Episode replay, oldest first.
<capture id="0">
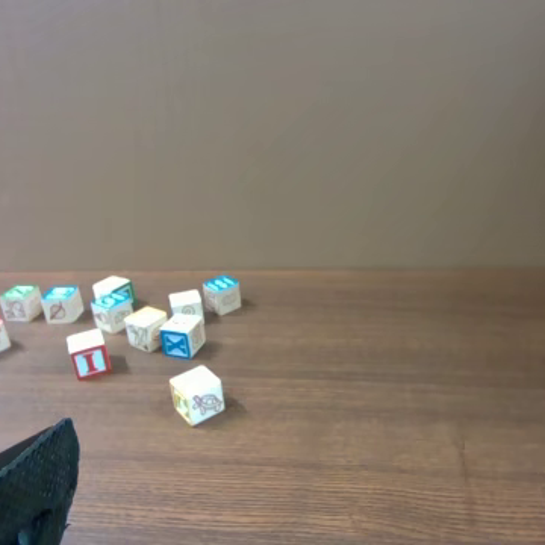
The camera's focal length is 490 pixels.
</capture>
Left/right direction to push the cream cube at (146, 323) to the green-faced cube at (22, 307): left.
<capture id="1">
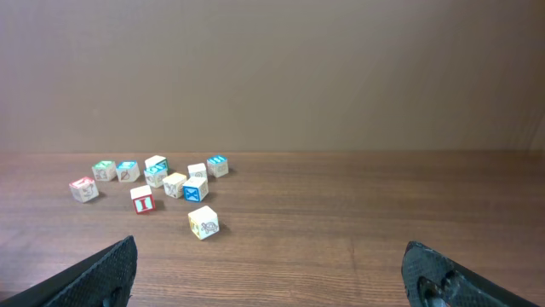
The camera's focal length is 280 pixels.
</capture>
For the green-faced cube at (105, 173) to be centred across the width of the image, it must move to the right.
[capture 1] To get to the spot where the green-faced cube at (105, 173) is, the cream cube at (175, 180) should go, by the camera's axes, 0.158 metres to the left, 0.007 metres up and 0.061 metres forward.
